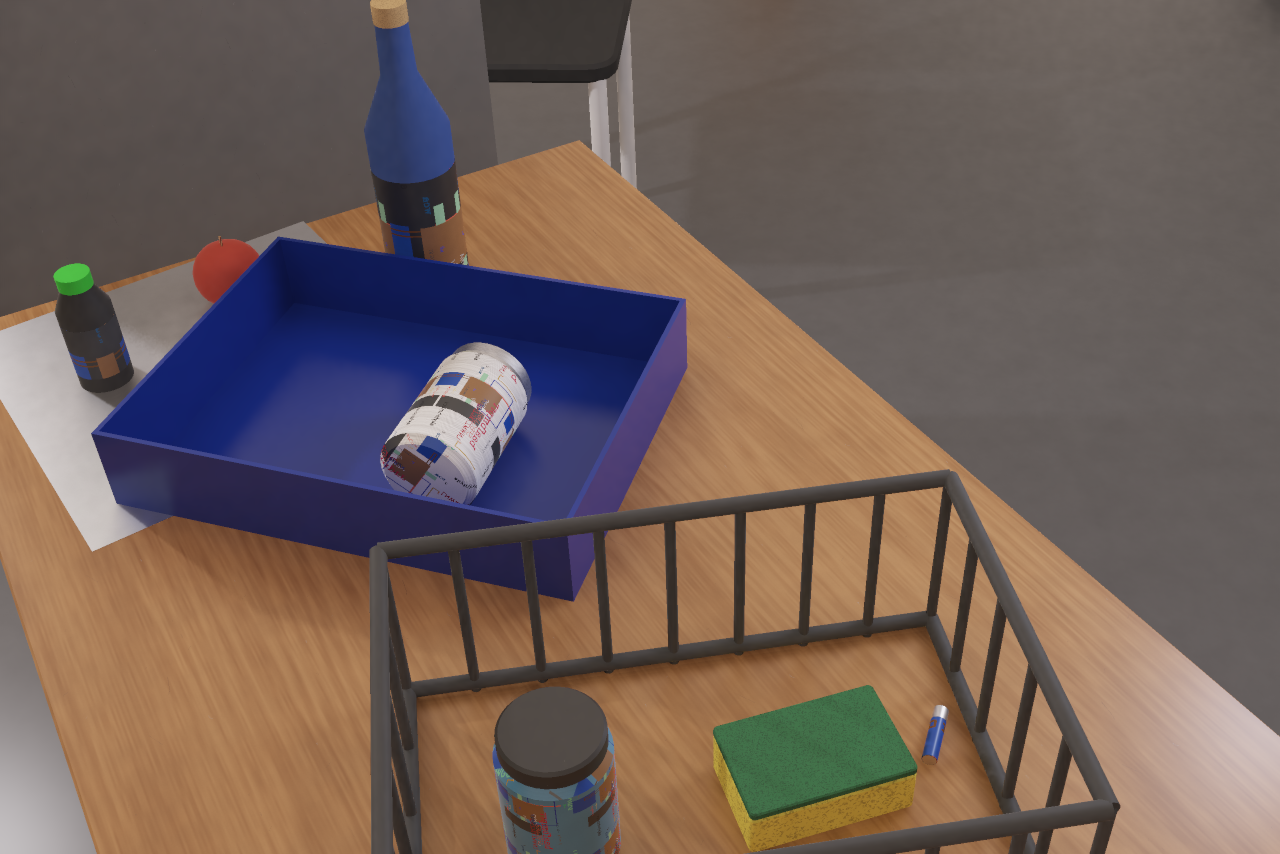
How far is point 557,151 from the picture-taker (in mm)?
1607

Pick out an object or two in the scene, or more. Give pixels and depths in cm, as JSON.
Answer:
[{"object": "jar", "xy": [458, 425], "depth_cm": 111.1}, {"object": "battery", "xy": [935, 735], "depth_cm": 95.1}]

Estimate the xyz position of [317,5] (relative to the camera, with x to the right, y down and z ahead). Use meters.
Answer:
(-0.377, -0.493, 1.671)

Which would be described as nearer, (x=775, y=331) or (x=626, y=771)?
(x=626, y=771)

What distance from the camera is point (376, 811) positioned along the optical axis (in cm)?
75.5

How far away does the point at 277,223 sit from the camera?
1.800 meters

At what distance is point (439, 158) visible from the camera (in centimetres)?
126.2

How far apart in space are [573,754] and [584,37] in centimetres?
159.2

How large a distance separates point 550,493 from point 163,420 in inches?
13.38

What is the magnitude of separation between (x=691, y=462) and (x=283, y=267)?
453 mm

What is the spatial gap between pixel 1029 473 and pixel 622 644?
1.195 meters

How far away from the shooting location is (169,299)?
1.404 meters

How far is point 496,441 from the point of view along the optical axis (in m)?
1.139

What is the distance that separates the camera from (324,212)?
182.5cm

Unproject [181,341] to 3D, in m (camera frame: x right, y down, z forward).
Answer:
(-0.391, -0.073, 1.219)

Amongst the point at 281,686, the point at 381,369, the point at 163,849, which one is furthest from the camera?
the point at 381,369

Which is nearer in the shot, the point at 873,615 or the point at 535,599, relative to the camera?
the point at 535,599

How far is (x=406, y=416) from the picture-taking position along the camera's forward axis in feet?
3.703
